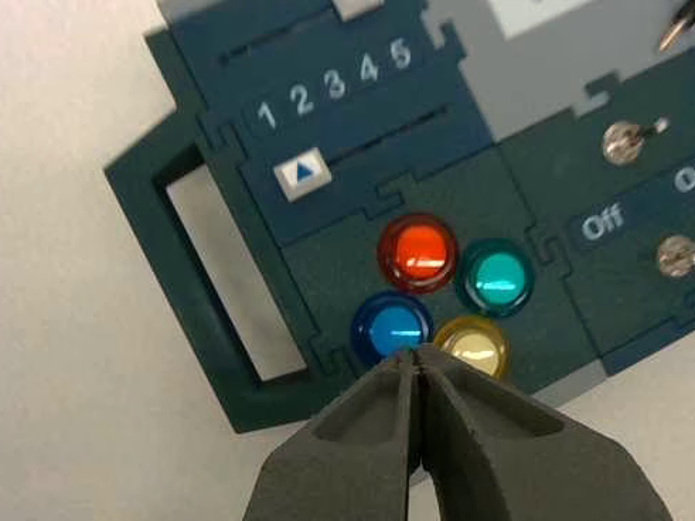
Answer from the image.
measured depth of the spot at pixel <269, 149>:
25 centimeters
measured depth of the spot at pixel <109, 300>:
33 centimeters
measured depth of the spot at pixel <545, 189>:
25 centimeters
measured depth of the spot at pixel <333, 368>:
25 centimeters
